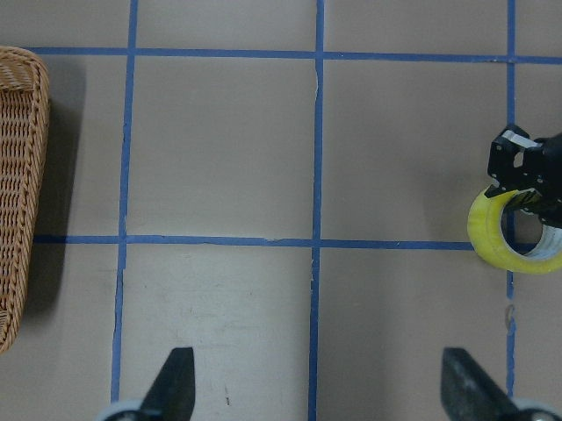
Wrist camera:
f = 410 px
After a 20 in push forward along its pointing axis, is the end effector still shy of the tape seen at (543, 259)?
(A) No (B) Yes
A
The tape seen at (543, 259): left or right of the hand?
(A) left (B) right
B
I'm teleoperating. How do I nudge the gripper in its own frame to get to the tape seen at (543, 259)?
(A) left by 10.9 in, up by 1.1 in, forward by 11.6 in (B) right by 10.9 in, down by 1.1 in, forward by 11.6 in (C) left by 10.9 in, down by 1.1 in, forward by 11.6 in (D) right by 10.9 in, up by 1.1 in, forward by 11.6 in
B
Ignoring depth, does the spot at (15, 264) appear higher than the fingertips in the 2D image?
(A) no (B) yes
B
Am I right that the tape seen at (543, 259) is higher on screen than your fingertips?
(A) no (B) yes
B
